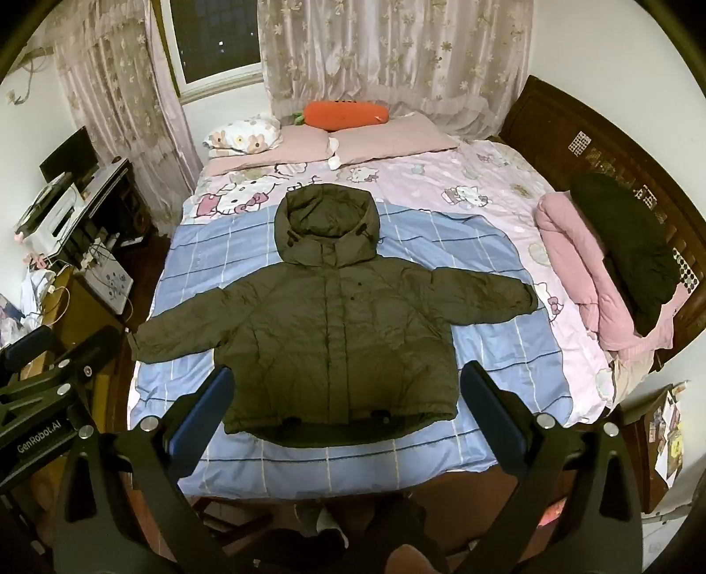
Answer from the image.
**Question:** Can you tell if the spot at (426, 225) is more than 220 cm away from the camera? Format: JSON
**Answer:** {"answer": false}

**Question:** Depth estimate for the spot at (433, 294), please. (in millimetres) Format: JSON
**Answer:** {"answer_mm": 730}

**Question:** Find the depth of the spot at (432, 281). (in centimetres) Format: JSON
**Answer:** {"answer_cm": 76.2}

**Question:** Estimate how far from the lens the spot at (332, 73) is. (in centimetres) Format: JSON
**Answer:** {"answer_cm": 116.8}

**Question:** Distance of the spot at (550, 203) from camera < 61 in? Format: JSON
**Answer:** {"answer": true}

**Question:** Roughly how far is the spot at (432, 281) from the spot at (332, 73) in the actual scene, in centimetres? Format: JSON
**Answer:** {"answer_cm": 129.1}

